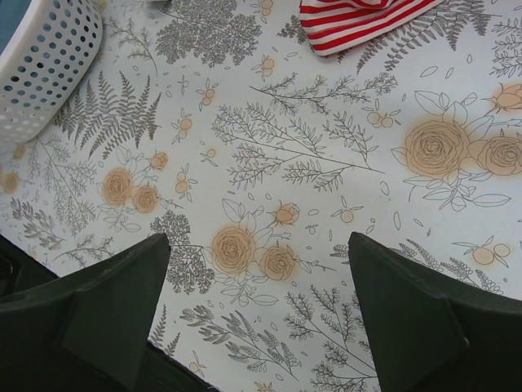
Left or right of the claw is the basket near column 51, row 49? Left.
Left or right of the gripper: the white fern-printed table cover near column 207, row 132? Left.
Along the approach vector, what's the offset from the TCP to the basket (centimetres)? 22.7cm.
How far forward is the white fern-printed table cover, measured from the fingertips along where the gripper points (centimetres)? 15.5cm.
